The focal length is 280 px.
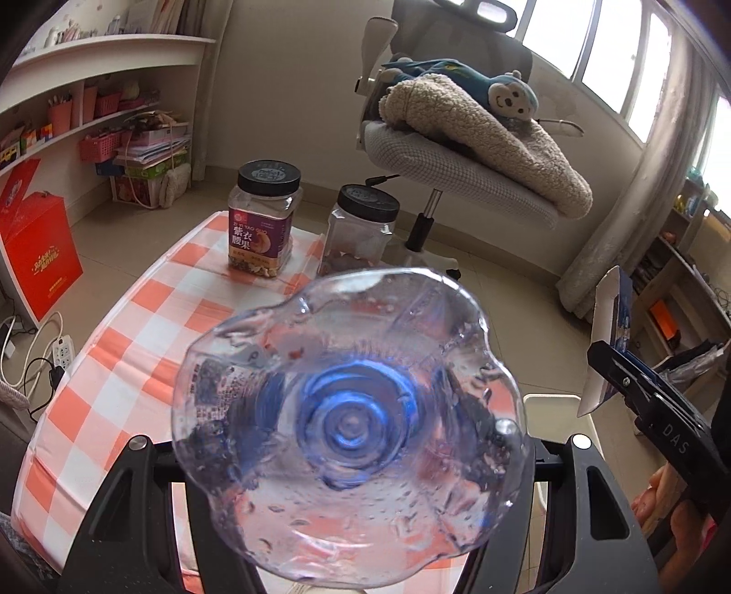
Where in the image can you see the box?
(610, 338)

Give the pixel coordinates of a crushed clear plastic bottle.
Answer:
[347, 425]

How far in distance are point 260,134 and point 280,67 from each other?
32.8 cm

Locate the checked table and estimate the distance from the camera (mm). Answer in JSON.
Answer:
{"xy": [151, 302], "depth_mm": 336}

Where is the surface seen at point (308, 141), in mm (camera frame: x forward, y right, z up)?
(1073, -224, 703)

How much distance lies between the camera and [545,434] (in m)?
0.475

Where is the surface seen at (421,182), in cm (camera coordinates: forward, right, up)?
(45.2, 10.6, 20.9)

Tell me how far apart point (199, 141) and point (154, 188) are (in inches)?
11.71

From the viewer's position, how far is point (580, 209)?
1.634ft

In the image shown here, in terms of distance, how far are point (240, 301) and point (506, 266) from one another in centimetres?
138.2

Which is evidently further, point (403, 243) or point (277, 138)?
point (277, 138)

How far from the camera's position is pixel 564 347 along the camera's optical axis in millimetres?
1018

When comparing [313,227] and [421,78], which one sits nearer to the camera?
[421,78]

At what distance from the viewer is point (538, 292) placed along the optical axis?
1.295m

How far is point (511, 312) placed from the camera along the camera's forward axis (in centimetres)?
107.3

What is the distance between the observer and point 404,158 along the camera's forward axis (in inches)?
16.20

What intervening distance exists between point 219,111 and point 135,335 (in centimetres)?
118.6

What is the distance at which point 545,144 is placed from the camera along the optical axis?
1.432ft

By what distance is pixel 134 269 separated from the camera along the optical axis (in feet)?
2.275

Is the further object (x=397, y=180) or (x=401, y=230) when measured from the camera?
(x=401, y=230)
